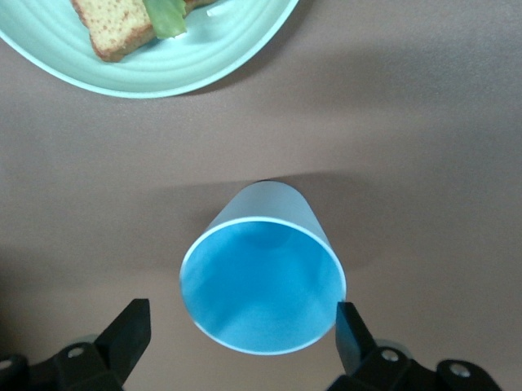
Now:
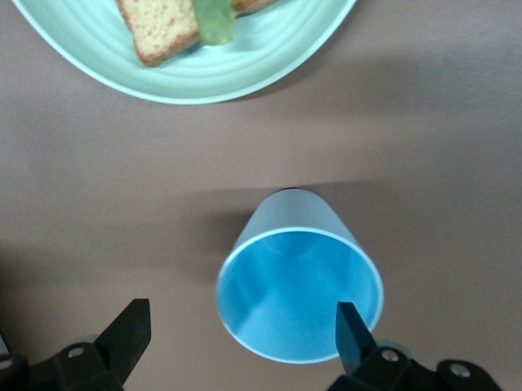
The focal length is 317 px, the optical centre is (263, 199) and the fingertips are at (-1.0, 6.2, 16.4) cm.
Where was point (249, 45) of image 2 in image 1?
[209, 36]
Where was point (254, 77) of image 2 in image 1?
[215, 68]
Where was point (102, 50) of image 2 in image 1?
[62, 46]
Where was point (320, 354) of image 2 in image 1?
[296, 344]
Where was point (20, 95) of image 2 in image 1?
out of view
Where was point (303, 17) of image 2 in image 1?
[261, 5]
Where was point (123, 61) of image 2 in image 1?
[84, 57]
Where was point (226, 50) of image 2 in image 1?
[186, 43]
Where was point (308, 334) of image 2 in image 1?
[282, 325]
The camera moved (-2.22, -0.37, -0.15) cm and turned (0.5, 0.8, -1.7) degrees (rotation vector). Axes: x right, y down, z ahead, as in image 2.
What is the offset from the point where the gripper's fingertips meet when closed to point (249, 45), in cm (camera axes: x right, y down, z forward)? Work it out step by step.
Same point in image 1: (209, 36)
Lens distortion: small
With the camera's turn undone = (209, 36) rotated by (-0.5, -0.8, 1.7) degrees = (210, 38)
Parallax in x = 210 - 249 = -39 px
Pixels from centre = 210 - 263 = -53 px
Depth = (focal length * move right - pixels from centre * move ahead) / parallax = (317 * (-2.22) - (-53) * (-0.15)) / (-39) = (-703.74 - 7.95) / (-39) = -711.69 / (-39) = 18.2 cm
Right of the camera = (x - centre x) * depth / focal length = (249 - 263) * 18.2 / 317 = -0.8 cm
Down from the camera = (y - centre y) * depth / focal length = (45 - 199) * 18.2 / 317 = -8.8 cm
Offset = (right, down, depth) - fingertips = (-0.8, -8.8, 18.2) - (-1.0, 6.2, 16.4) = (0.2, -15.0, 1.8) cm
Between the fingers? no
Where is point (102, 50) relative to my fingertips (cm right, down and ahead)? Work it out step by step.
Same point in image 1: (62, 46)
Lens distortion: small
With the camera's turn undone = (62, 46) rotated by (-0.5, -0.8, 1.7) degrees = (61, 42)
Parallax in x = 61 - 102 = -41 px
Pixels from centre = 61 - 263 = -202 px
Depth = (focal length * move right - pixels from centre * move ahead) / parallax = (317 * (-2.22) - (-202) * (-0.15)) / (-41) = (-703.74 - 30.3) / (-41) = -734.04 / (-41) = 17.9 cm
Right of the camera = (x - centre x) * depth / focal length = (102 - 263) * 17.9 / 317 = -9.1 cm
Down from the camera = (y - centre y) * depth / focal length = (50 - 199) * 17.9 / 317 = -8.4 cm
Offset = (right, down, depth) - fingertips = (-9.1, -8.4, 17.9) - (-1.0, 6.2, 16.4) = (-8.1, -14.6, 1.5) cm
Between the fingers? no
